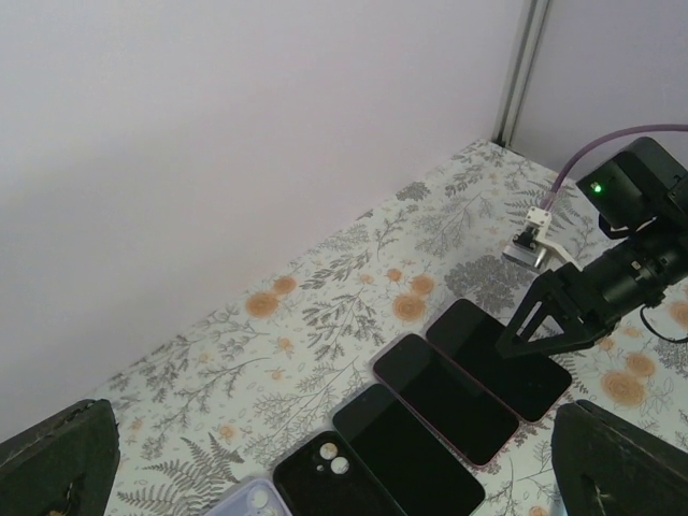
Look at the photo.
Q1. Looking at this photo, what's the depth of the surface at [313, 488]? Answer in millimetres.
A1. Approx. 423 millimetres.

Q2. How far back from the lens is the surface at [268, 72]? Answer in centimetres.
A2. Approx. 44.0 centimetres.

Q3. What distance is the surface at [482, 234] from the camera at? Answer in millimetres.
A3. Approx. 659 millimetres.

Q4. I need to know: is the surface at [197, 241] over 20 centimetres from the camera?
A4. Yes.

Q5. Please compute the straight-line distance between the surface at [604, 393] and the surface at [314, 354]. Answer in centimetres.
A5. Approx. 30.8 centimetres.

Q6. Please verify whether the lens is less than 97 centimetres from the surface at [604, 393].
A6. Yes.

